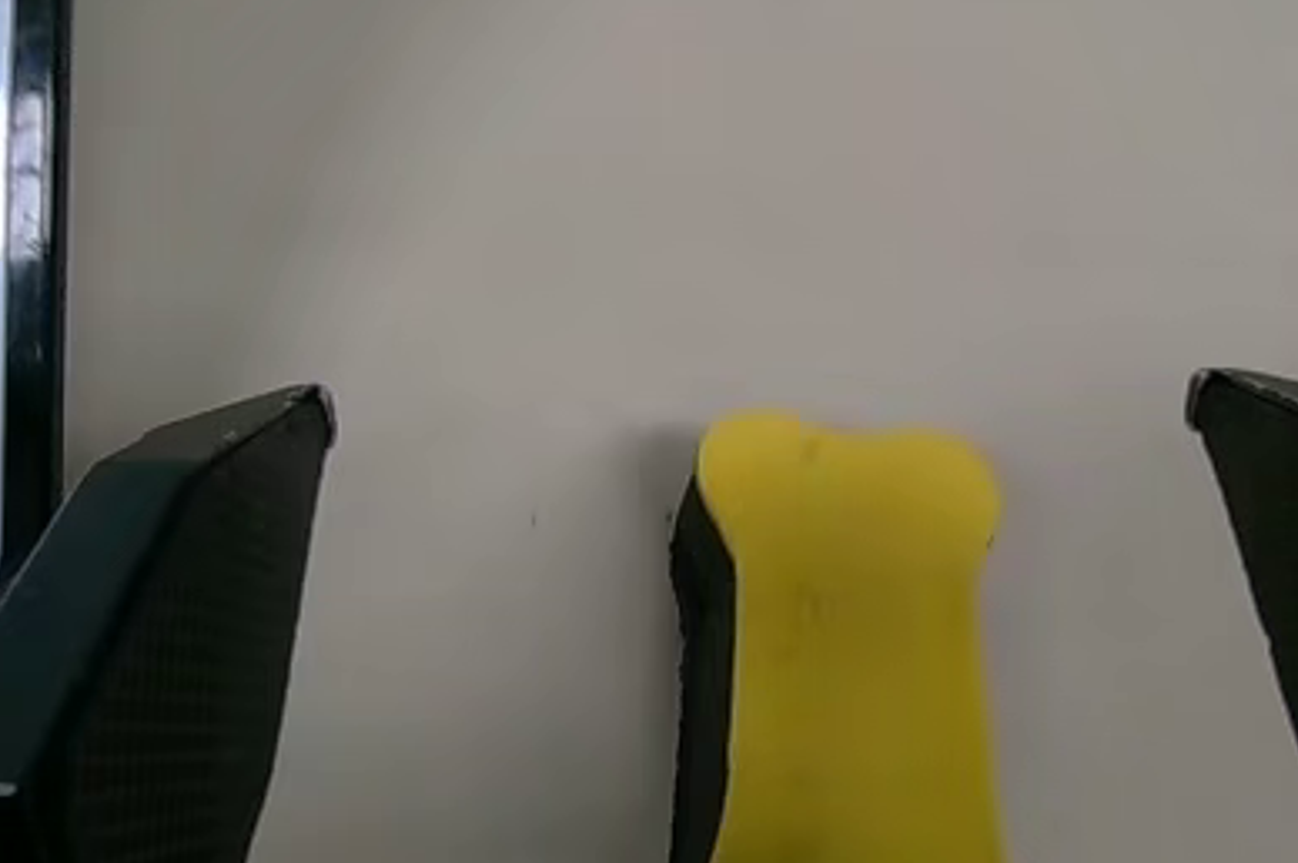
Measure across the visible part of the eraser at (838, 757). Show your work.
True span ≈ 3.8 cm
Endpoints: (675, 748), (996, 766)
Span in pixels = √((996 - 675)² + (766 - 748)²) = 322 px
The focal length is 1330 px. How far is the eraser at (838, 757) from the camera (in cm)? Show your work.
Depth = focal length · true span / span in pixels = 1330 · 3.8 / 322 = 15.7 cm
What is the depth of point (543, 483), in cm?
18.6
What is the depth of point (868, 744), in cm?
15.3
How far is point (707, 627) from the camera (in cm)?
16.1
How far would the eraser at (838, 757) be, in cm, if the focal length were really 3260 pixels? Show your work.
Depth = focal length · true span / span in pixels = 3260 · 3.8 / 322 = 38.5 cm
